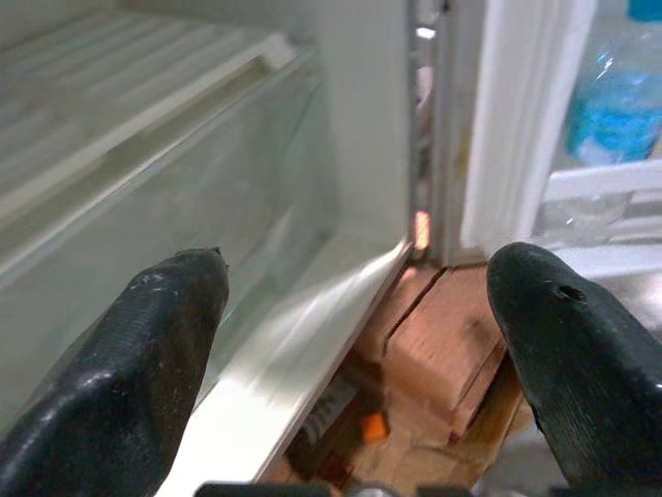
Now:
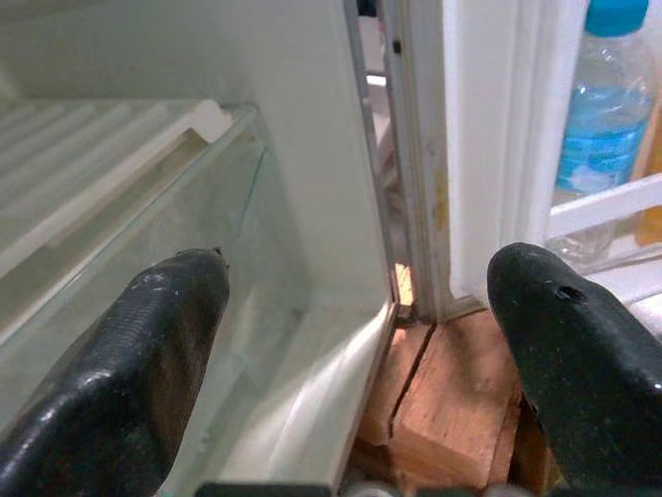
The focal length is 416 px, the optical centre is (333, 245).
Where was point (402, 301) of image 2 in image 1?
[418, 245]
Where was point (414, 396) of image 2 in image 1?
[410, 323]
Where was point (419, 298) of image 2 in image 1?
[432, 243]
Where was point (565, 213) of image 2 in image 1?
[565, 180]
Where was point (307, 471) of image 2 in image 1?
[309, 358]
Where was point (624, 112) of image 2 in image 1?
[637, 96]
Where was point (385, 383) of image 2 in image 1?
[388, 309]
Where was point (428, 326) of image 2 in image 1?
[436, 270]
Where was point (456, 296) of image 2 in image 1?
[464, 245]
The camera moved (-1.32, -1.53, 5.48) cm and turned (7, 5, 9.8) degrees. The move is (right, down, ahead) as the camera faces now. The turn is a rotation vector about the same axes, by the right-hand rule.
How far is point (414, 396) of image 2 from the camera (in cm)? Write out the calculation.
Same point in image 1: (410, 323)
Lens distortion: small
Without the rotation = (410, 323) rotated by (-7, -5, -9.8) degrees = (391, 364)
Parallax in y = 364 - 396 = -32 px
Pixels from centre = 364 - 245 = 119 px
Depth = (focal length * move down - pixels from centre * move ahead) / parallax = (416 * (-1.53) - 119 * 5.48) / (-32) = (-636.48 - 652.12) / (-32) = -1288.6 / (-32) = 40.3 cm
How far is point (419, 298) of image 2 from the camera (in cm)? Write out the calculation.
Same point in image 1: (432, 243)
Lens distortion: small
Without the rotation = (432, 243) rotated by (-7, -5, -9.8) degrees = (397, 280)
Parallax in x = 397 - 419 = -22 px
Pixels from centre = 397 - 333 = 64 px
Depth = (focal length * move right - pixels from centre * move ahead) / parallax = (416 * (-1.32) - 64 * 5.48) / (-22) = (-549.12 - 350.72) / (-22) = -899.84 / (-22) = 40.9 cm
